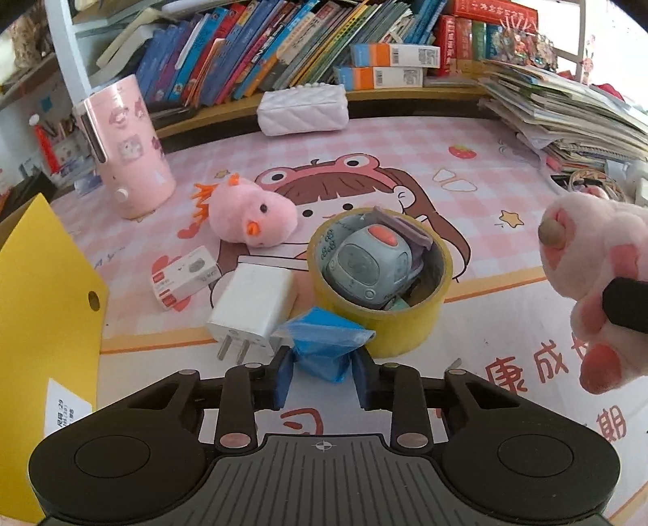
[request] Perspective aside, which is smaller, the small pink plush chick or the small white-red box at pixel [184, 277]?
[reply] The small white-red box
[request] Would getting the yellow tape roll to the pink cylinder involve moving it closer to the camera or farther from the camera?
[reply] Farther
[request] To put the white plug adapter at the pink cylinder, which way in the frame must it move? Answer with up or down.
[reply] Up
